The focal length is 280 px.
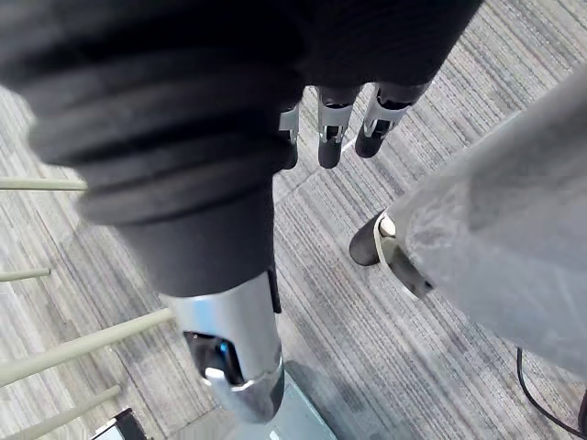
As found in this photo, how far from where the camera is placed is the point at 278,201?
0.533 meters

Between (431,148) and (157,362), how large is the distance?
736 millimetres

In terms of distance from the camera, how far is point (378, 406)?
0.483 metres

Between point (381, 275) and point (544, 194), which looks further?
point (381, 275)

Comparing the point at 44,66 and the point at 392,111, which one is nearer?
the point at 44,66

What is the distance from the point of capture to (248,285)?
0.183 feet

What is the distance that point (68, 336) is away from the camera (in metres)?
0.781

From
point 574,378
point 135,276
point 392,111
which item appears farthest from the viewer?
point 135,276

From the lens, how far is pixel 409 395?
18.30 inches

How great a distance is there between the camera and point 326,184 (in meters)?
0.502

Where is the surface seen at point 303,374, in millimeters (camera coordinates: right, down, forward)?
(33, 274, 529)

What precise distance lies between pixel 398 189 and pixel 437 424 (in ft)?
1.285

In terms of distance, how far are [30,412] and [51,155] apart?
1344 mm

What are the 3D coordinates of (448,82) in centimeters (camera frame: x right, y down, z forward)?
(25.7, -23.3, 43.6)

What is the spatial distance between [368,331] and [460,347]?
0.461 ft

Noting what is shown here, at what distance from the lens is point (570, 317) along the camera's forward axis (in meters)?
0.071

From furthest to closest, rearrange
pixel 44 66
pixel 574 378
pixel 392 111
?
1. pixel 574 378
2. pixel 392 111
3. pixel 44 66

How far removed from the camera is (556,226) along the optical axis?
0.068m

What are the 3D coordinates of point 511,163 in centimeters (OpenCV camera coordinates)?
(6.5, -1.9, 8.0)

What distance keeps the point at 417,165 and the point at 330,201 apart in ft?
0.497

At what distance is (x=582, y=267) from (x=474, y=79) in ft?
1.595

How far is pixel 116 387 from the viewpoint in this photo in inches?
28.56

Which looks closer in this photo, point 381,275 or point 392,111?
point 392,111
